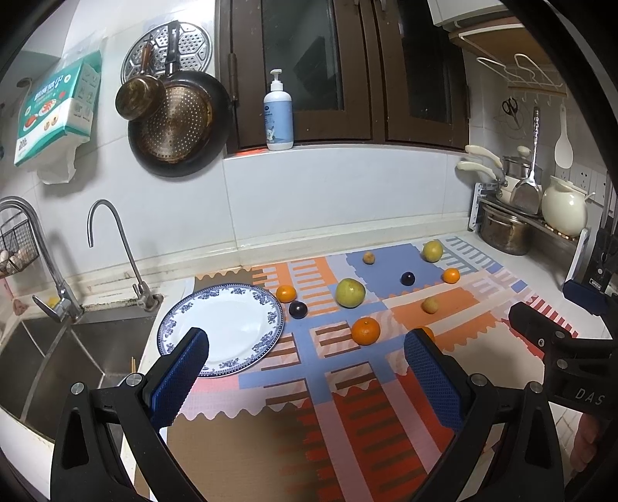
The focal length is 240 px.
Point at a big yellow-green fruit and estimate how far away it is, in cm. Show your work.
Position in the image: (350, 292)
Edges: (345, 307), (354, 279)
Span in the image = √((354 − 345)² + (307 − 279)²) = 29 px
True span ≈ 4.7 cm
Depth = focal length × true span / span in the image = 240 × 4.7 / 29 = 38.9 cm
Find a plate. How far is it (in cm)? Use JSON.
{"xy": [241, 317], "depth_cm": 38.0}
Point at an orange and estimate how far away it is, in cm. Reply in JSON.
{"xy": [365, 330], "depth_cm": 30.9}
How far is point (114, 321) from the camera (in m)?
0.398
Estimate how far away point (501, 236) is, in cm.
50.6
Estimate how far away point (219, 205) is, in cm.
47.8
